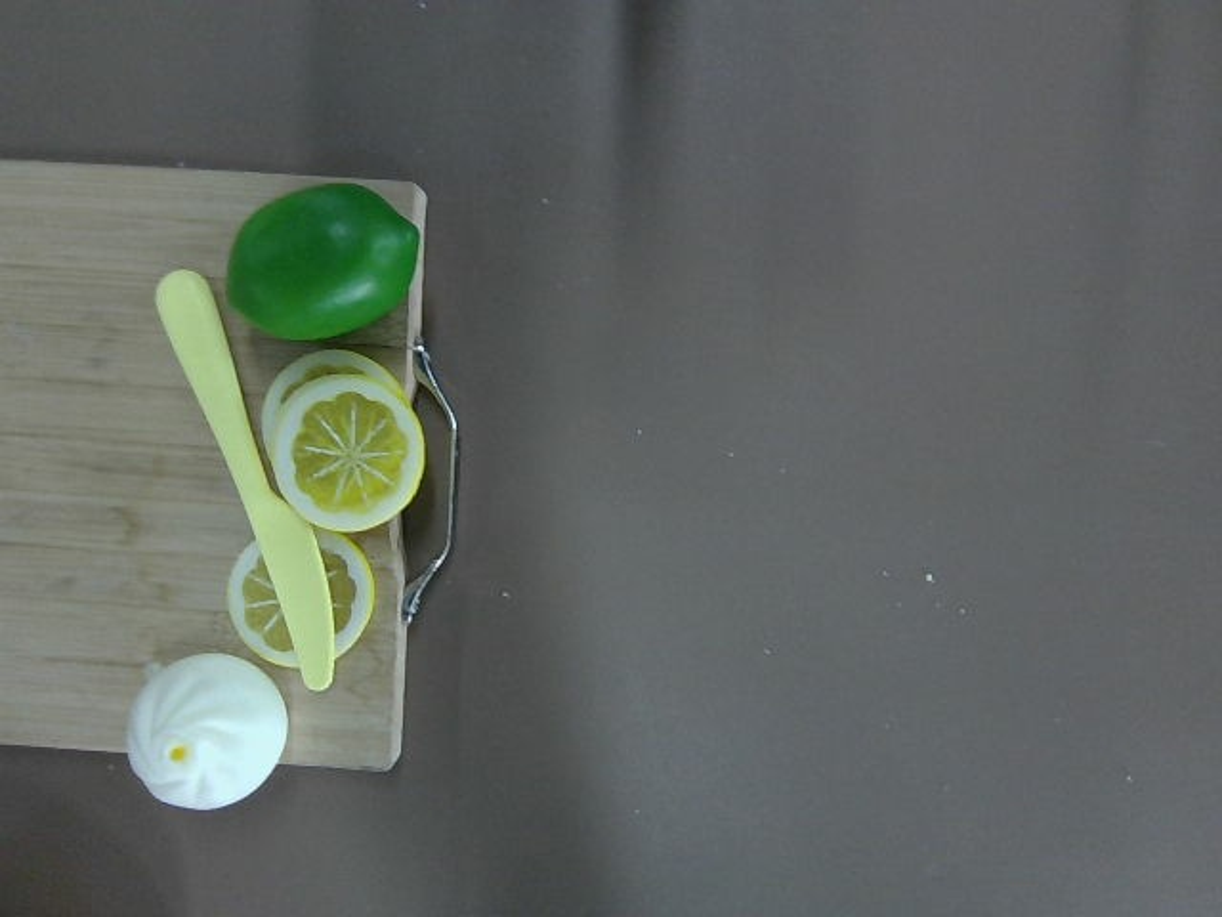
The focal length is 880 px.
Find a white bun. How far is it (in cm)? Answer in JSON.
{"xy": [209, 730], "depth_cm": 32.4}
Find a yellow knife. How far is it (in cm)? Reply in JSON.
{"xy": [249, 461], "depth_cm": 34.3}
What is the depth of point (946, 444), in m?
0.36
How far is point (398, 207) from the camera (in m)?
0.34
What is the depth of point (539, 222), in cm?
35.8
